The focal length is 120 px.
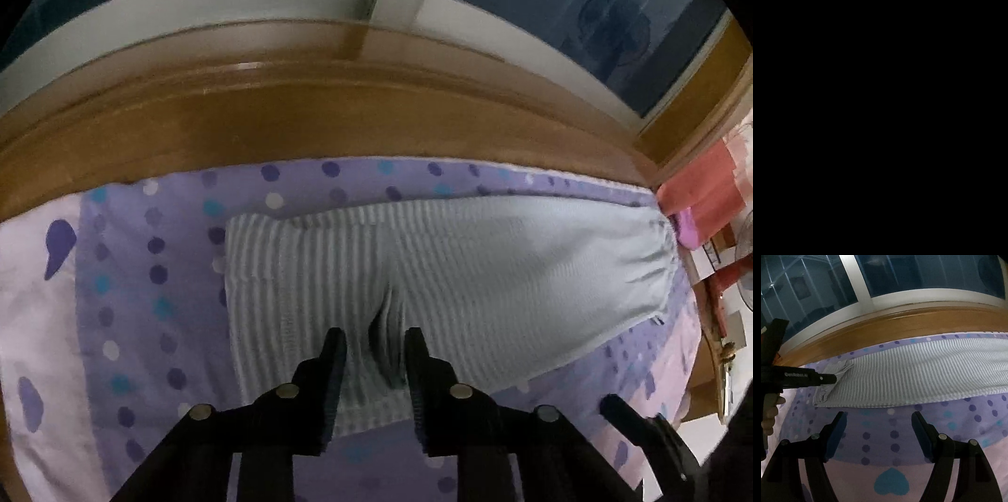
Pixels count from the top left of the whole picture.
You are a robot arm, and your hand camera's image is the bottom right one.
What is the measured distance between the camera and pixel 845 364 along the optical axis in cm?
27.8

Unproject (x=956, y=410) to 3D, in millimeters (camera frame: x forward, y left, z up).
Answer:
(139, -103, -44)

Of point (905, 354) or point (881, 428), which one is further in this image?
point (905, 354)

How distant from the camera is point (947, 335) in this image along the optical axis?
0.268 m

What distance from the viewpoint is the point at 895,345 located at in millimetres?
280

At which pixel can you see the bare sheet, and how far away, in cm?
(894, 437), 13.8 cm

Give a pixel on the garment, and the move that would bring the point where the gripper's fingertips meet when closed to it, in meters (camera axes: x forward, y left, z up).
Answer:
(923, 372), offset (0.074, -0.076, 0.051)

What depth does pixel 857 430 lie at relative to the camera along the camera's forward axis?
157mm

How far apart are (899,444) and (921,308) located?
31.1 centimetres

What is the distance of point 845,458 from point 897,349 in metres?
0.239

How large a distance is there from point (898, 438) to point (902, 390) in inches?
3.10

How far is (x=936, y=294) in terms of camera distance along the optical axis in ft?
0.992

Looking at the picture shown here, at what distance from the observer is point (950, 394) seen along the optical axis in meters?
0.156

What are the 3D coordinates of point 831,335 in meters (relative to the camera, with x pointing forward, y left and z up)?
(0.295, 0.150, 0.124)

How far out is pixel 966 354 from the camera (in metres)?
0.204

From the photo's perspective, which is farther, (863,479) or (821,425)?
(821,425)

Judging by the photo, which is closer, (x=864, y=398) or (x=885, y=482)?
(x=885, y=482)

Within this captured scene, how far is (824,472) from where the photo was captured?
1.60 inches

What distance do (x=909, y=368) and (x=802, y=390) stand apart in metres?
0.272
